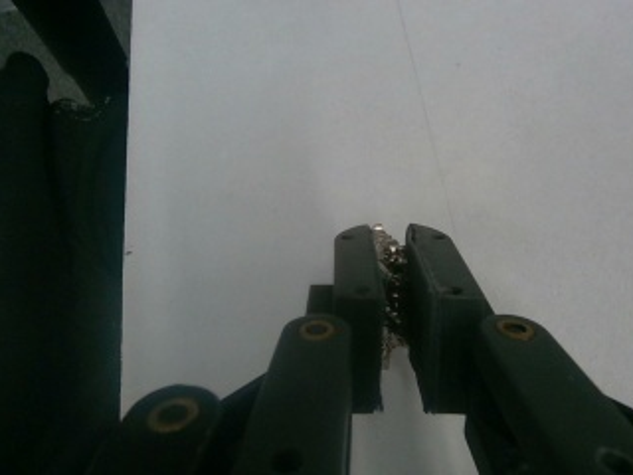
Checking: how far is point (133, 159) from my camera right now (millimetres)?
160 millimetres.
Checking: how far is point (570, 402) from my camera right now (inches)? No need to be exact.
2 inches.
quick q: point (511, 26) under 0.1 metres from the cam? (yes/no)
No.
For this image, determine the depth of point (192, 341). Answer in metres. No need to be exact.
0.14 metres.
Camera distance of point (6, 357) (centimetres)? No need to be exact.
22 centimetres.
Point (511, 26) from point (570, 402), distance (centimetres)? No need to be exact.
15 centimetres.
